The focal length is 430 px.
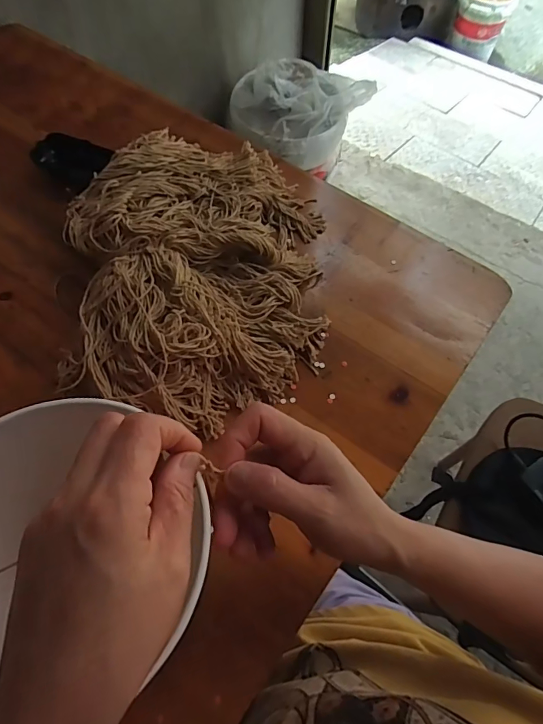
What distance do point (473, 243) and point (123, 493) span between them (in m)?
1.364

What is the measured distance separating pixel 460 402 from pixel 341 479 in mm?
997

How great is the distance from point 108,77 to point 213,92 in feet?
1.939

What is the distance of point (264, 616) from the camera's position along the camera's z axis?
32.1cm

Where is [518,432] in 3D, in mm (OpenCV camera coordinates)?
(401, 114, 692)

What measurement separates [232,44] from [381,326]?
98.2 centimetres

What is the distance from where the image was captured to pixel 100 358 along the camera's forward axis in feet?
1.165

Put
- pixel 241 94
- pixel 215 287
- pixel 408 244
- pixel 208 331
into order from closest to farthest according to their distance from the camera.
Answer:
pixel 208 331, pixel 215 287, pixel 408 244, pixel 241 94

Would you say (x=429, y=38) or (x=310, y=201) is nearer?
(x=310, y=201)

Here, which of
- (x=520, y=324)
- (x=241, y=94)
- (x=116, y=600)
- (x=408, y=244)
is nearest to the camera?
(x=116, y=600)

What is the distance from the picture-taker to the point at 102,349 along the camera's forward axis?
0.358 metres

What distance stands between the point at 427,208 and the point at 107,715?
148.8cm

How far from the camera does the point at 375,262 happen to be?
46.3cm

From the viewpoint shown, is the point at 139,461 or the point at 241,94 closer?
the point at 139,461

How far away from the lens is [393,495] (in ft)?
3.415

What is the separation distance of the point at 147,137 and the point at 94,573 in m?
0.438

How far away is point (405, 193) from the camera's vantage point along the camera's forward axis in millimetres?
1405

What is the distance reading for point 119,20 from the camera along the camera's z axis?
788mm

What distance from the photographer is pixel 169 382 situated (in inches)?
13.92

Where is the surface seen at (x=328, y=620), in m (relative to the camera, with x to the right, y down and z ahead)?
(0.059, 0.267, 0.441)

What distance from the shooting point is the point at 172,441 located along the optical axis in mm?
208

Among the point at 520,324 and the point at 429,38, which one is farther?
the point at 429,38

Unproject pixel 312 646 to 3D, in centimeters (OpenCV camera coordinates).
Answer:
(3.7, 26.0, 38.8)
